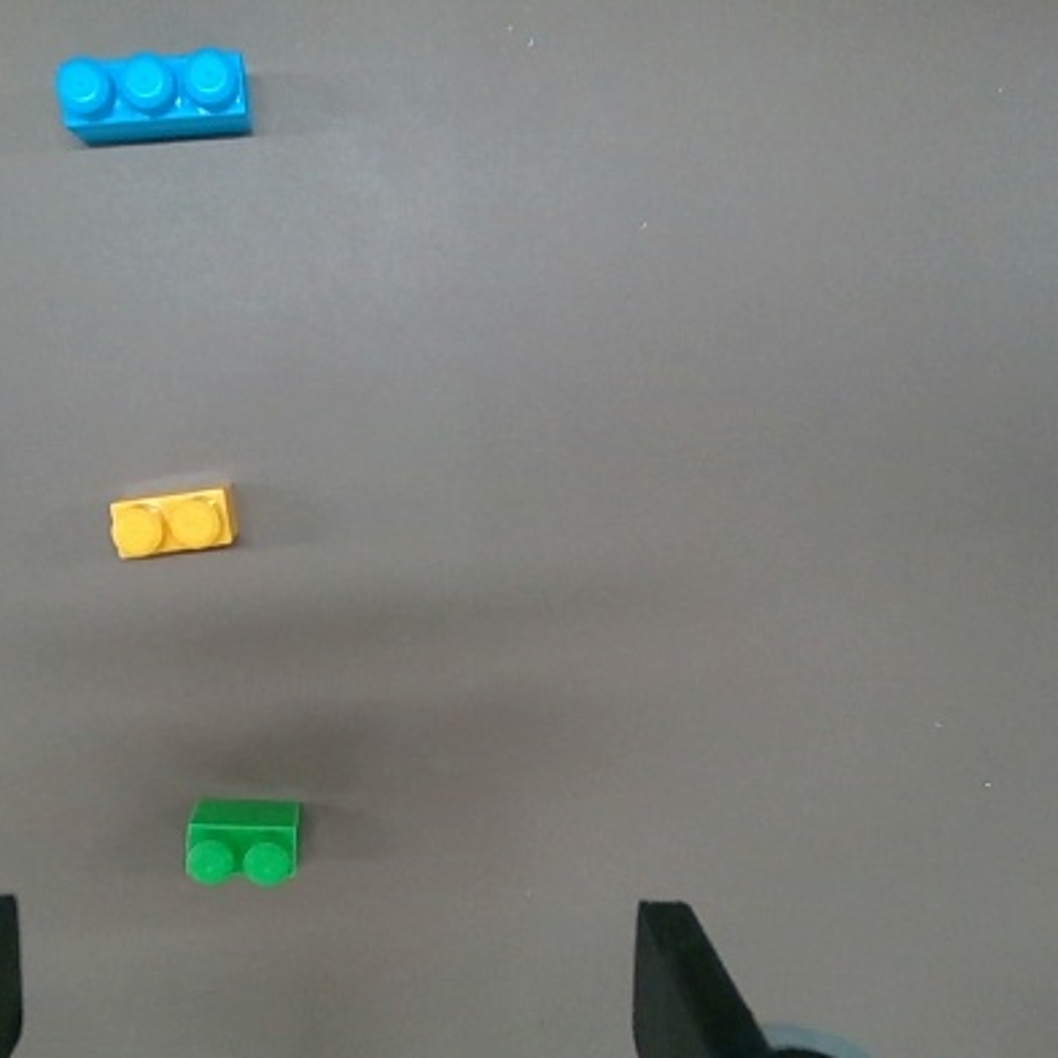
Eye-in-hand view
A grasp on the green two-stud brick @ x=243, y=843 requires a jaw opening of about 4.5 cm.
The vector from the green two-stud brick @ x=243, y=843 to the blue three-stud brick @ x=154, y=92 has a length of 40.9 cm.
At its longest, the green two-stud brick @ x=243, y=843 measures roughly 6.4 cm.
